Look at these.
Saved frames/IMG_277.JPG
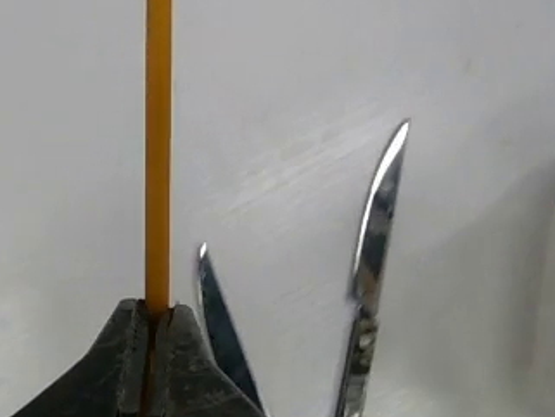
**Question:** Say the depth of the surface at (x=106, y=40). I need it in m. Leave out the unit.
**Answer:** 0.349

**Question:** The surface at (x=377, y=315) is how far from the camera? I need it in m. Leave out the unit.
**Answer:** 0.380

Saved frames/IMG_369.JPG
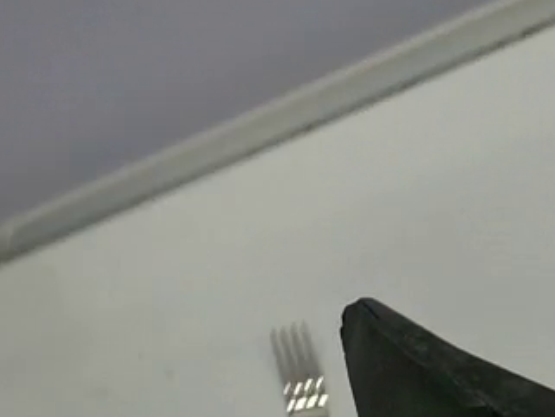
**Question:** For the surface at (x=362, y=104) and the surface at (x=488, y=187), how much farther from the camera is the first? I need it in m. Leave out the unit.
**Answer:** 0.071

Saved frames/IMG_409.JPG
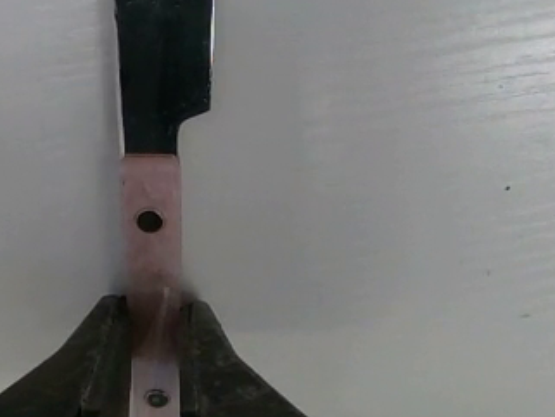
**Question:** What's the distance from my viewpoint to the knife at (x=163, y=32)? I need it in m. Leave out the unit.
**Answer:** 0.116

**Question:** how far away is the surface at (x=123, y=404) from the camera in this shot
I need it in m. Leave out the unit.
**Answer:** 0.114

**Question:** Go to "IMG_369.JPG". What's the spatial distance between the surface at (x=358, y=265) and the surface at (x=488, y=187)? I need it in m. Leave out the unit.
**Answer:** 0.098

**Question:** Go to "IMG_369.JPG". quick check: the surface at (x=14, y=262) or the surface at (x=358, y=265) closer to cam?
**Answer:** surface at (x=358, y=265)

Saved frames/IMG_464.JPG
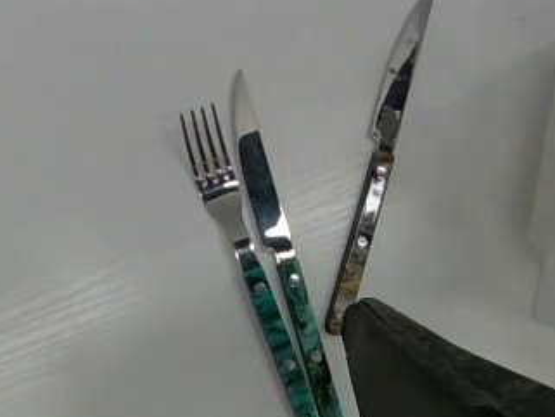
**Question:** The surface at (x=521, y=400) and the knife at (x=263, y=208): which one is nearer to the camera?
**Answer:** surface at (x=521, y=400)

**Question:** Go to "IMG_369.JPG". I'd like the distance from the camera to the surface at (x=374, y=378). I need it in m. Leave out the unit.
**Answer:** 0.129

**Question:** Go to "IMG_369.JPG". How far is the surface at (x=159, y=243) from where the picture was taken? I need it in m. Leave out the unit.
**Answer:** 0.519

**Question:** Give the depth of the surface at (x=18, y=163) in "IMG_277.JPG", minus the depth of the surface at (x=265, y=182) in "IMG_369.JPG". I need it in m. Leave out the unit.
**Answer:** -0.189

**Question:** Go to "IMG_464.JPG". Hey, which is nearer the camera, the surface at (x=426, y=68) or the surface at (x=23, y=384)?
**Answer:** surface at (x=23, y=384)

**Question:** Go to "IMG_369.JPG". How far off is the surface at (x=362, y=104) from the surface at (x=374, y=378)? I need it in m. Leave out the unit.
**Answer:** 0.422

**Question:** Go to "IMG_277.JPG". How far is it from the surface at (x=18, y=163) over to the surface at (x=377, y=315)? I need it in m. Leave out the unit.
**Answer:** 0.209

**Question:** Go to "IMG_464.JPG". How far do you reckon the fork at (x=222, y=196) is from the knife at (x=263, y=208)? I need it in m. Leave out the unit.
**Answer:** 0.026

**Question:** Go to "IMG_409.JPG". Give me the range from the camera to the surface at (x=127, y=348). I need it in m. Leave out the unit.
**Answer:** 0.123

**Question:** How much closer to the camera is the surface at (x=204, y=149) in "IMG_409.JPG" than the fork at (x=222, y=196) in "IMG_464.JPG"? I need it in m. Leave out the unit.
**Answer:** 0.273

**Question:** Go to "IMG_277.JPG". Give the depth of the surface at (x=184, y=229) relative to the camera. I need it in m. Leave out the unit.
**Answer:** 0.354

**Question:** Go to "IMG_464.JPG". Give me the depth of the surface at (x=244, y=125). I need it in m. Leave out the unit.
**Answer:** 0.415

